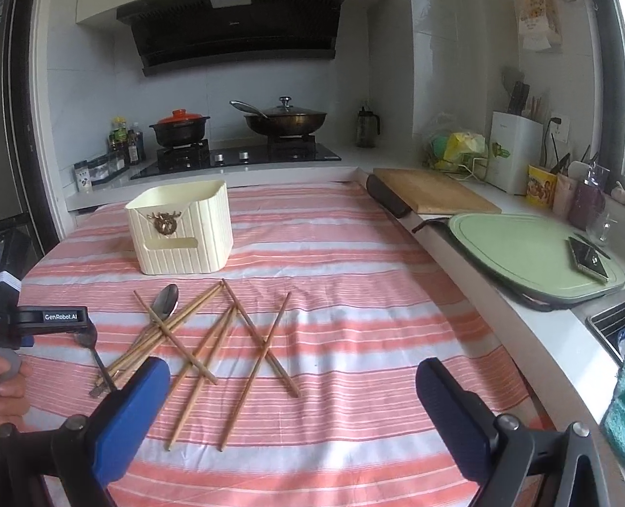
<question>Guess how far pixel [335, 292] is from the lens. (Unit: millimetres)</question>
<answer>approx. 422 millimetres</answer>
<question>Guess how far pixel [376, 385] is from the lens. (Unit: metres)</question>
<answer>approx. 0.282 metres</answer>
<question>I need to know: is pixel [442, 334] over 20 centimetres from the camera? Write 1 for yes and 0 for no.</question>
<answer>1</answer>
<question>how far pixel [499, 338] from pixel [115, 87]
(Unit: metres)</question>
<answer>approx. 1.706 metres</answer>
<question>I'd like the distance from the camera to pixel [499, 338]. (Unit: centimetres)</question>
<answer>approx. 31.3 centimetres</answer>
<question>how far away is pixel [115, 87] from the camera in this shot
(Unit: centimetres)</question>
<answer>approx. 107.2 centimetres</answer>
